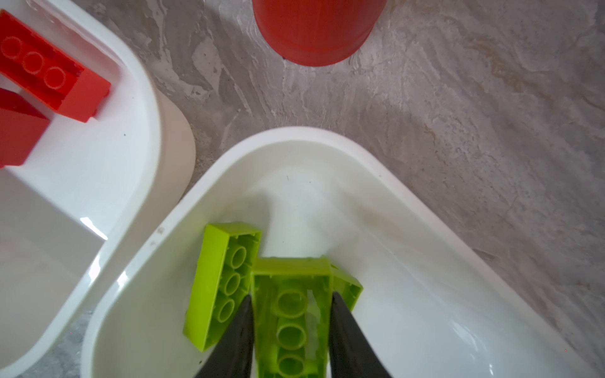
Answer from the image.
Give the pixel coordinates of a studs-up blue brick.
Not in view.

